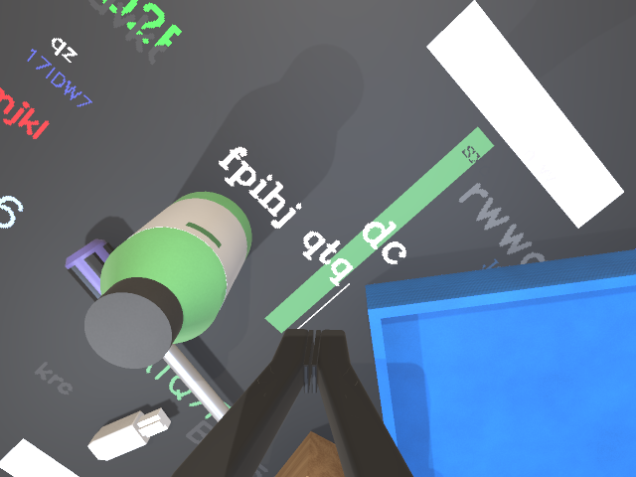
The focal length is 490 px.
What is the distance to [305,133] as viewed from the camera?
255 mm

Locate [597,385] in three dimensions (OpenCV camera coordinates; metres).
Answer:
(0.172, 0.090, 0.292)

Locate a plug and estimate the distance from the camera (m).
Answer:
(127, 433), 0.304 m

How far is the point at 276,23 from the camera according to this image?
239mm

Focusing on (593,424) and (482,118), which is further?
(593,424)

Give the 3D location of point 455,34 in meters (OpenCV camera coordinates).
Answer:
(0.067, -0.100, 0.236)

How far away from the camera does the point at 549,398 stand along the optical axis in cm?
29.7

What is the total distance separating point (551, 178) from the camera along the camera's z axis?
256mm

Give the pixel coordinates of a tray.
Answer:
(583, 365)

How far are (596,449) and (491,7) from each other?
0.910ft

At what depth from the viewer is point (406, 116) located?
0.819ft

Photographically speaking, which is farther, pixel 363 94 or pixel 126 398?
pixel 126 398

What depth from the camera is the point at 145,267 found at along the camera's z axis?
188 mm

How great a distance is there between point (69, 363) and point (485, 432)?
0.261 m

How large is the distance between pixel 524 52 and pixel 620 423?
0.779ft

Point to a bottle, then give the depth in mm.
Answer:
[168,279], 187 mm

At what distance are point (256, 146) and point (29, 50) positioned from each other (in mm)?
117

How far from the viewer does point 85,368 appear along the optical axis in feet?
1.010

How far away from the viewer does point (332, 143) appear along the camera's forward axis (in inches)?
10.08
